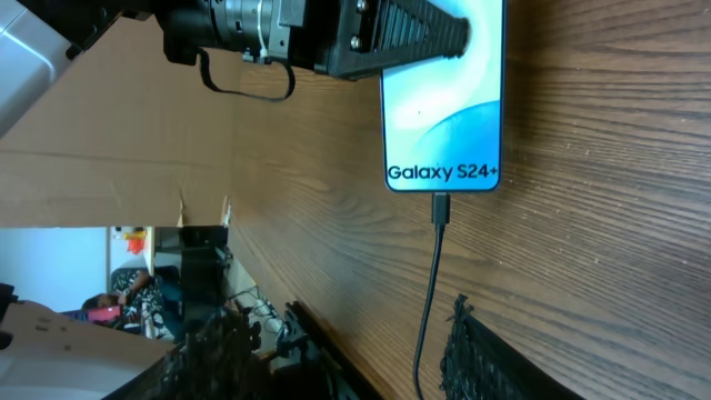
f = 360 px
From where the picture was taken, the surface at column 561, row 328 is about 24.5 centimeters away.
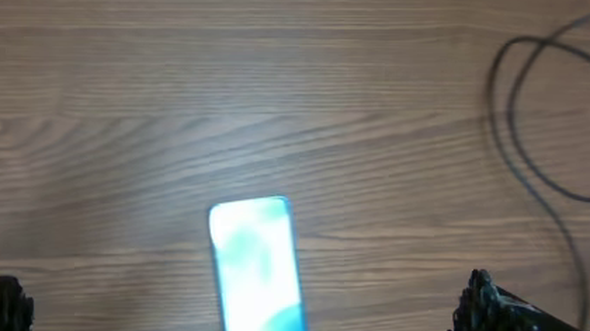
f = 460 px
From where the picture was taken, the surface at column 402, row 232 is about 48.5 centimeters away.
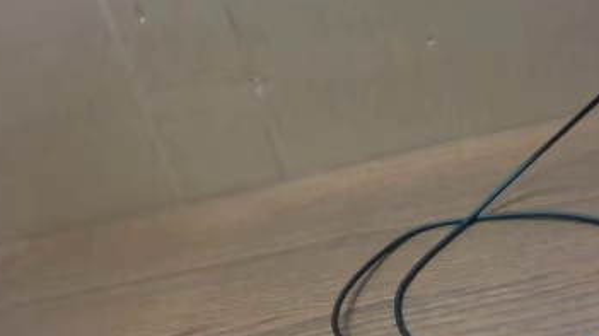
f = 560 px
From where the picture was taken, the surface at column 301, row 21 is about 59.3 centimeters away.
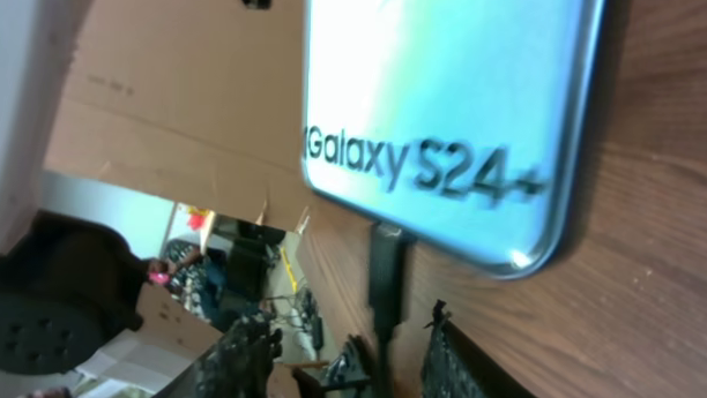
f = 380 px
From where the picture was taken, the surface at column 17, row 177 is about 19.6 centimeters away.
